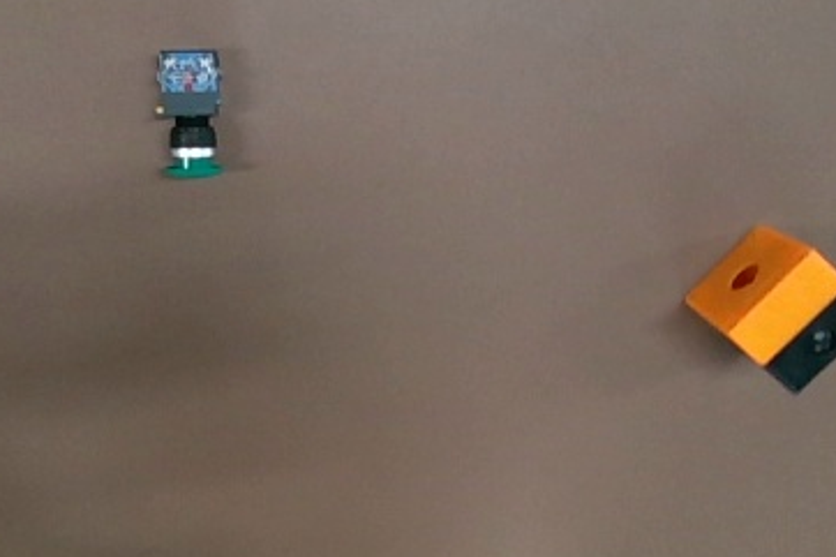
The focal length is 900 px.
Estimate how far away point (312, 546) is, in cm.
67.3
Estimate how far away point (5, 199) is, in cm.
59.3
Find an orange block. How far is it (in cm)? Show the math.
Location: (772, 283)
Opposite edges: (723, 334), (810, 247)
Span in the image = √((810 − 723)² + (334 − 247)²) = 123 px
Physical span ≈ 7.3 cm
Distance from the camera = focal length × physical span / span in the image = 900 × 7.3 / 123 = 53.4 cm
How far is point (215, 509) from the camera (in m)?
0.662
